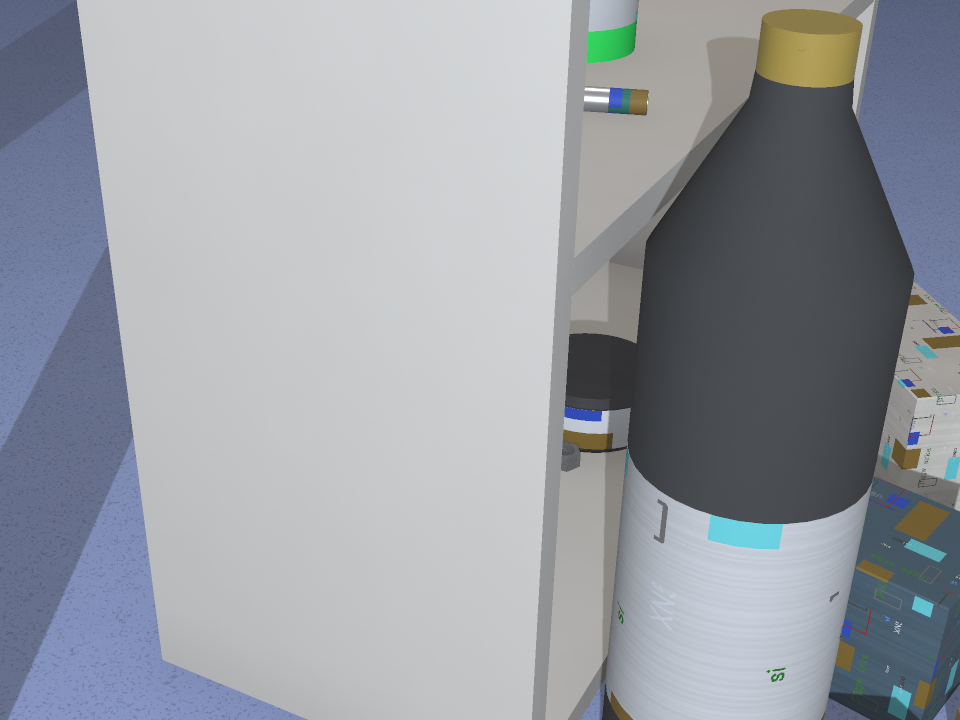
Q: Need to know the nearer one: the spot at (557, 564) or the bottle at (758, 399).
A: the bottle at (758, 399)
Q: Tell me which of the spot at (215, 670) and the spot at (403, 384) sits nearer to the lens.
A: the spot at (403, 384)
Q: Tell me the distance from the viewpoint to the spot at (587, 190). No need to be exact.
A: roughly 47 centimetres
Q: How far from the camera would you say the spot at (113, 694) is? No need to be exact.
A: roughly 57 centimetres
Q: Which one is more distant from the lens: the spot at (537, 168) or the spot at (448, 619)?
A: the spot at (448, 619)
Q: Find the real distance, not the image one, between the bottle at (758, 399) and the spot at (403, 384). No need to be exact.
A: roughly 12 centimetres
